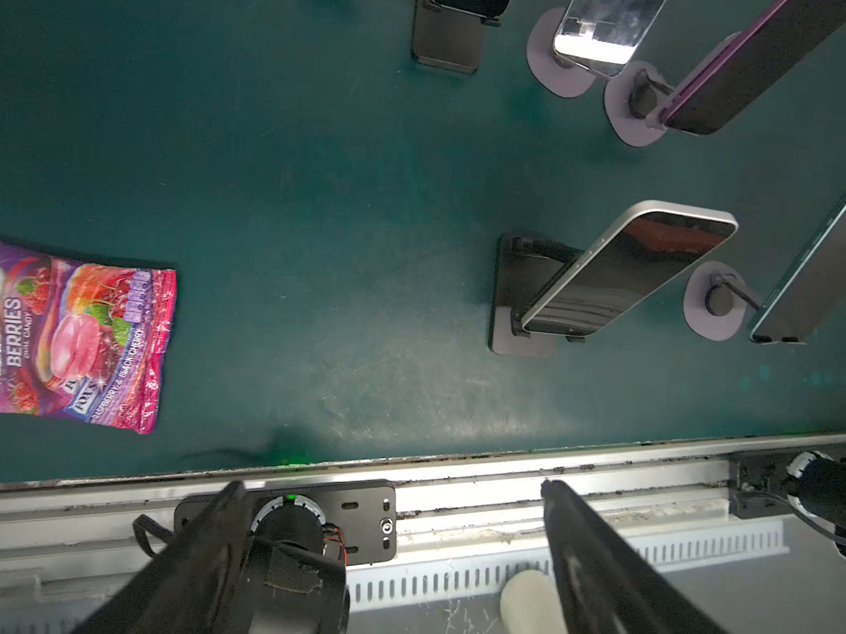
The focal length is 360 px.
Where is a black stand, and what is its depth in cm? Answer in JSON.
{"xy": [530, 257], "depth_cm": 37.2}
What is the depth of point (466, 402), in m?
0.37
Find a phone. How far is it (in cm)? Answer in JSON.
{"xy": [662, 235], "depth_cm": 21.9}
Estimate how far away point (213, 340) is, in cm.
33.1
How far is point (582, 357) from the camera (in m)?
0.39
